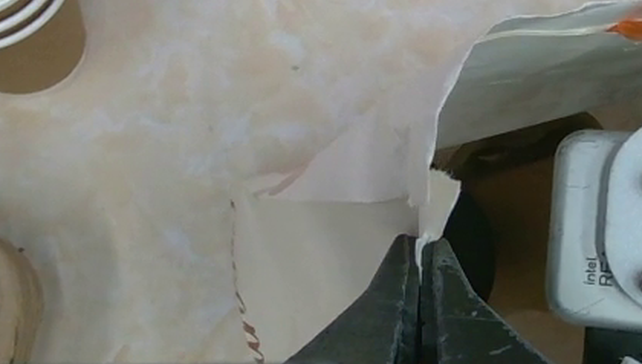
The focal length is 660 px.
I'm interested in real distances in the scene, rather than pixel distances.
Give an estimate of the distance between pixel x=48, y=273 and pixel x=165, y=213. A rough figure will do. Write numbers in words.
seven centimetres

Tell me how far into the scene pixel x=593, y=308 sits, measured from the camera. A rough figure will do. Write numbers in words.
thirteen centimetres

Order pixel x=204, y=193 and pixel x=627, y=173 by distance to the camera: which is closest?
pixel x=627, y=173

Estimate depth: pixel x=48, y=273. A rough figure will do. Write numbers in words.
thirty-seven centimetres

